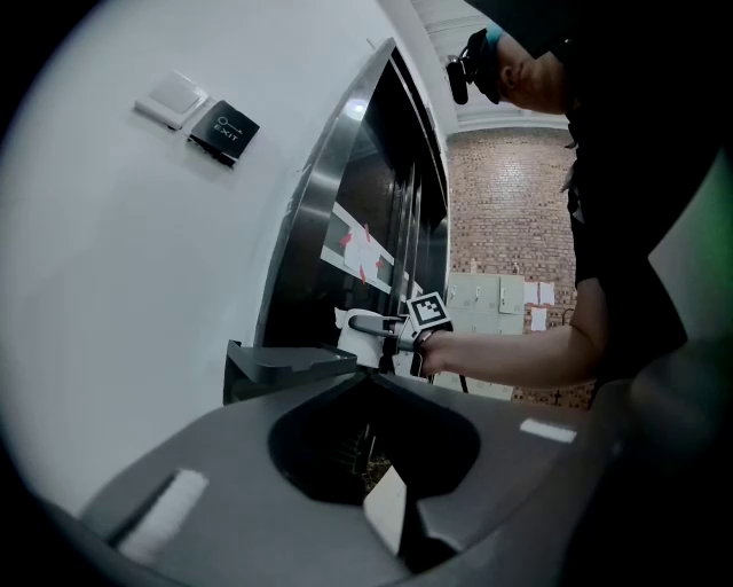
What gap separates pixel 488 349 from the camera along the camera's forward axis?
21.2 cm

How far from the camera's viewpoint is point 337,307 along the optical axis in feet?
1.007

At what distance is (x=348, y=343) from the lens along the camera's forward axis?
27.8 centimetres
